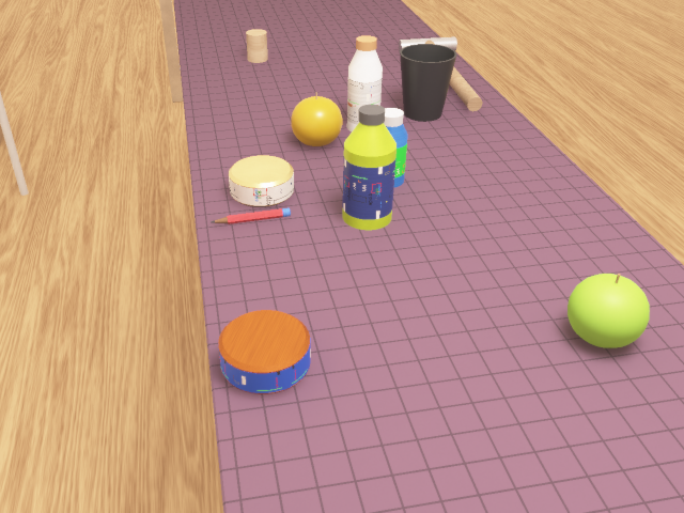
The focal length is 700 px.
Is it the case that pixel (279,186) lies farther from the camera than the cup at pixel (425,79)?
no
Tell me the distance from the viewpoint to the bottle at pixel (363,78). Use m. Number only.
1.019
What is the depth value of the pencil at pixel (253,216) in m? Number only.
0.858
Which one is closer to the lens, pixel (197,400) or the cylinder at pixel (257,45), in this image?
cylinder at pixel (257,45)
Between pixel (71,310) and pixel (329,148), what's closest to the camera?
pixel (329,148)
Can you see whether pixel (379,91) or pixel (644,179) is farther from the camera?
pixel (644,179)
